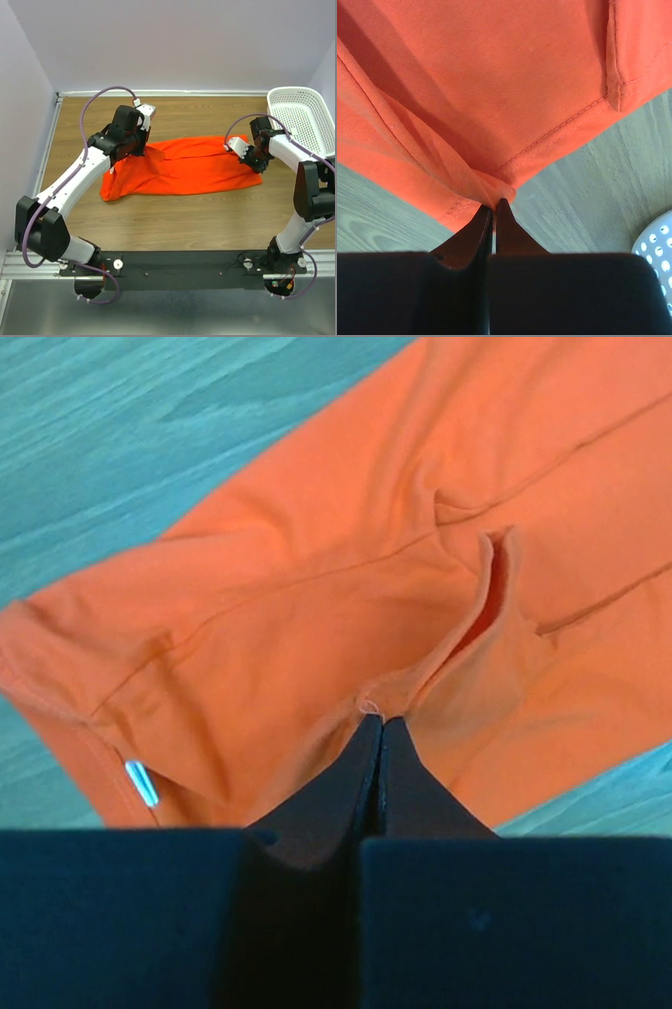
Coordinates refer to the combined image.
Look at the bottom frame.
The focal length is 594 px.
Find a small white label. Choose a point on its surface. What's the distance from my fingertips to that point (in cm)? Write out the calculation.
Where the fingertips would meet: pixel (385, 719), depth ≈ 14.9 cm
Small white label: pixel (143, 782), depth ≈ 30.0 cm
Ahead = object depth - fingertip depth = 30.0 - 14.9 = 15.1 cm
Right of the fingertips ≈ -12.9 cm
Down from the fingertips ≈ 4.9 cm
Distance = √(ahead² + right² + down²) = √(15.1² + (-12.9)² + 4.9²) = 20.5 cm
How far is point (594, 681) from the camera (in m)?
0.318
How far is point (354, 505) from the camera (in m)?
0.302
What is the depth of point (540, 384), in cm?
30.5
